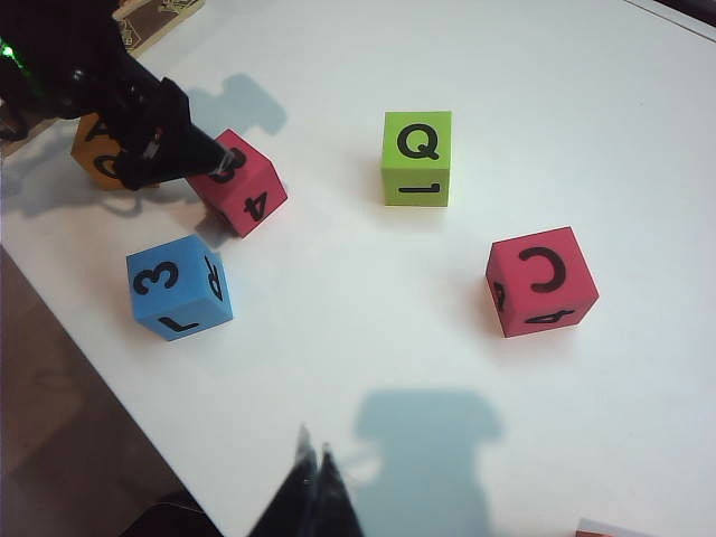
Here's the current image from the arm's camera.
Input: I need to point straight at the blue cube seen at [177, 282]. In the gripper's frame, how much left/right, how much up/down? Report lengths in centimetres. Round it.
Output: Left: 12 centimeters, then down: 11 centimeters
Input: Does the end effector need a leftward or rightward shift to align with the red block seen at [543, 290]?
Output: Right
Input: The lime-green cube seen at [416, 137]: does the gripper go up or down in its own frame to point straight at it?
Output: Down
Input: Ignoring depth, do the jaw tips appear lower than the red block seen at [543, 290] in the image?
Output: Yes
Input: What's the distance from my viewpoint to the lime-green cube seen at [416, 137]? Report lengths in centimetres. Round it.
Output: ~37 centimeters
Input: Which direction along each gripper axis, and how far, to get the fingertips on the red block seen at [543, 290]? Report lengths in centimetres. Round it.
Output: Right: 11 centimeters, then down: 9 centimeters, then forward: 20 centimeters
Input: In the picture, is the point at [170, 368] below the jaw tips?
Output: No
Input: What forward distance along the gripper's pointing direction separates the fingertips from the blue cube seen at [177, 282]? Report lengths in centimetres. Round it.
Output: ~22 centimeters
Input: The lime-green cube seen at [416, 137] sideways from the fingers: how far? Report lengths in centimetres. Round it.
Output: Right: 4 centimeters
